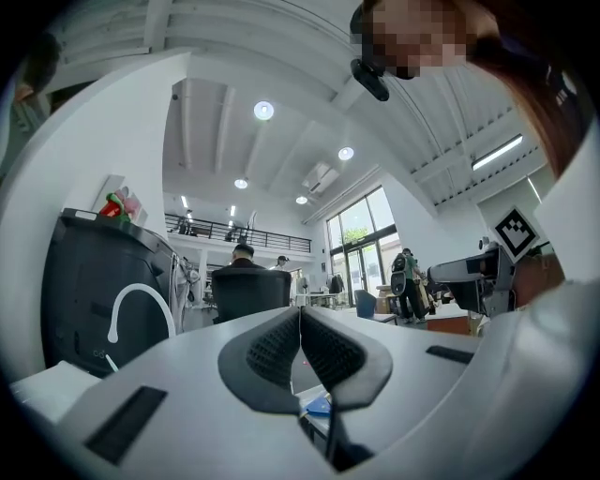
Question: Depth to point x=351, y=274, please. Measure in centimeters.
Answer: 575.6 cm

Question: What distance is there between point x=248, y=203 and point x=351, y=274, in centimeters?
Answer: 581.8 cm

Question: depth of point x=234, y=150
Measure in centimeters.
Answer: 523.3 cm

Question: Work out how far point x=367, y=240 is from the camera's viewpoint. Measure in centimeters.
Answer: 525.5 cm

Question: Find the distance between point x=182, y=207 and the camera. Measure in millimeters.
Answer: 5336 mm

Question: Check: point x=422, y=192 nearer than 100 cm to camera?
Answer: No

